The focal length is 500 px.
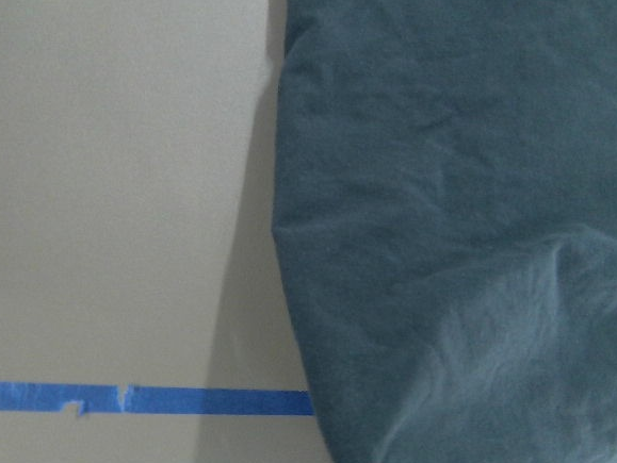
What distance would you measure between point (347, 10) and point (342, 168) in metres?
0.070

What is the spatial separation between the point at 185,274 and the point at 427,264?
9.6cm

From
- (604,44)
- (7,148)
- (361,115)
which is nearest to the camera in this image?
(7,148)

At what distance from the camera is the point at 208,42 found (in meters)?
0.200

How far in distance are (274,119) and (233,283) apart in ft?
0.227

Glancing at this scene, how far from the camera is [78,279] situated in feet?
0.602

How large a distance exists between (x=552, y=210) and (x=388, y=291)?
9.5 centimetres

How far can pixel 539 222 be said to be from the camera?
0.726 feet

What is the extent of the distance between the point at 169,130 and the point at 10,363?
0.102 meters

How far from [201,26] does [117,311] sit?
0.117m

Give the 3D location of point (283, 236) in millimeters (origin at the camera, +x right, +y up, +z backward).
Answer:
(-10, -2, -193)

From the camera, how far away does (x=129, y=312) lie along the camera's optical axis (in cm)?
18.8

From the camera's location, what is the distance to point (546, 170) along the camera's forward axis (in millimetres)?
230

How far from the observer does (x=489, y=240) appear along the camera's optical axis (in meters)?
0.211

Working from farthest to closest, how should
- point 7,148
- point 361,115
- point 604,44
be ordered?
1. point 604,44
2. point 361,115
3. point 7,148

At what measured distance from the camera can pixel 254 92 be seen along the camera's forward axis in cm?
20.3

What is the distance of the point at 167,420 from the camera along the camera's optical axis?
0.189 m

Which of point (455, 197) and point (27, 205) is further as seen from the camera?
point (455, 197)

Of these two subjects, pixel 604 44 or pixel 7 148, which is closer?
pixel 7 148

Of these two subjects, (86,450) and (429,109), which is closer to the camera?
(86,450)

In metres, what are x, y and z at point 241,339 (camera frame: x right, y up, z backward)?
(-0.027, -0.043, -0.198)

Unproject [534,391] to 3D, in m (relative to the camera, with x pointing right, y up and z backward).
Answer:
(0.096, -0.068, -0.209)

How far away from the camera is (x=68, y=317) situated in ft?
0.598
